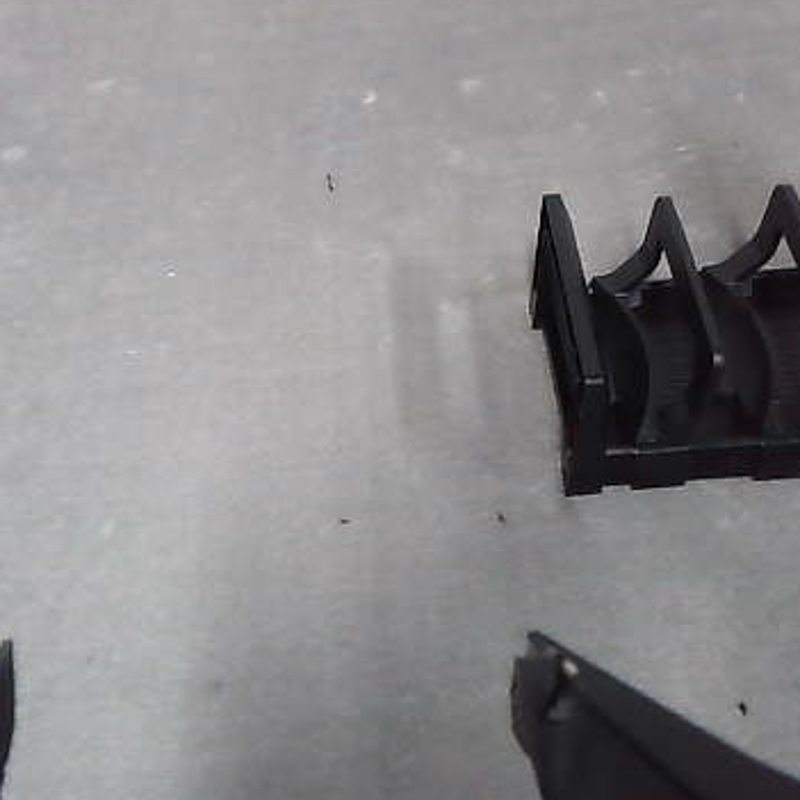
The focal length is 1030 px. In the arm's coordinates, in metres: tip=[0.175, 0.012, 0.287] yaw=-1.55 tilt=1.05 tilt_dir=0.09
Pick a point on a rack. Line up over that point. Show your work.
Rack: at (709, 370)
Going straight down, the gripper lands: below the image
Offset right in the image ≈ 0.159 m
Offset up in the image ≈ 0.237 m
Image right, in the arm's axes = (cos(yaw), sin(yaw)) = (cos(-1.55), sin(-1.55)) = (0.021, -1.000)
Image up, in the arm's axes = (-sin(yaw), cos(yaw)) = (1.000, 0.021)
Move = offset right × image right + offset up × image up = 0.159 × (0.021, -1.000) + 0.237 × (1.000, 0.021) = (0.240, -0.154) m
New position = tip + move = (0.175, 0.012) + (0.240, -0.154) = (0.415, -0.142) m
Distance to move = √(0.240² + (-0.154)²) = 0.285 m
Lined up already (within 0.02 m)? 0.285 ≥ 0.02, so no
